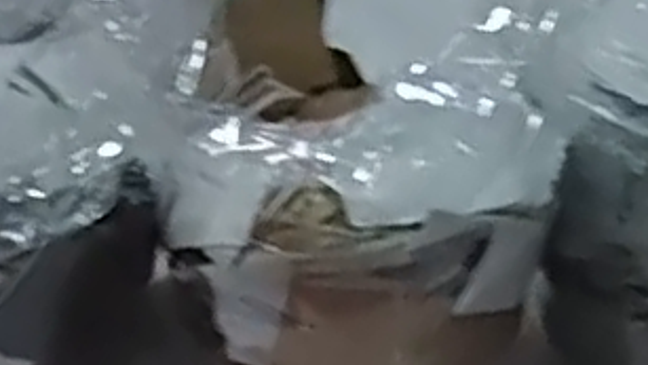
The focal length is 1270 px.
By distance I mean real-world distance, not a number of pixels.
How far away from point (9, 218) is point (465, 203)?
0.184 metres

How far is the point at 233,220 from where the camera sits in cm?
51.4

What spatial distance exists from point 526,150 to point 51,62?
10.04 inches

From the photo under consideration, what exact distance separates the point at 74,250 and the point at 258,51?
0.511 ft

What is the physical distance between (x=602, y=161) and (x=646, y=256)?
0.042 metres

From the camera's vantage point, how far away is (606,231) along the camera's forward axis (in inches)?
21.07

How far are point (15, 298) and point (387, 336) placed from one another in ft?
0.510

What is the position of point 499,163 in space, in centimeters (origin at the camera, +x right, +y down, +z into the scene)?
(6.9, -0.8, 51.3)

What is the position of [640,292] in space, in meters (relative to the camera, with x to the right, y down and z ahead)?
(0.129, 0.045, 0.537)

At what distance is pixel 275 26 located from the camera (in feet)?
2.068

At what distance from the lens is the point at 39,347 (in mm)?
547

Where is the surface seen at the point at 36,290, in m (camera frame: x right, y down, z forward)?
(-0.120, 0.045, 0.525)

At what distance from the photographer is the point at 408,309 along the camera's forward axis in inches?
20.96

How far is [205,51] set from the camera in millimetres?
533

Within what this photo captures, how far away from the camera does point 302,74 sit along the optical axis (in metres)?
0.650

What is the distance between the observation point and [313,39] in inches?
25.61

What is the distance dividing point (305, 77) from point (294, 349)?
6.48 inches

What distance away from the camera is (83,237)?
1.719 ft
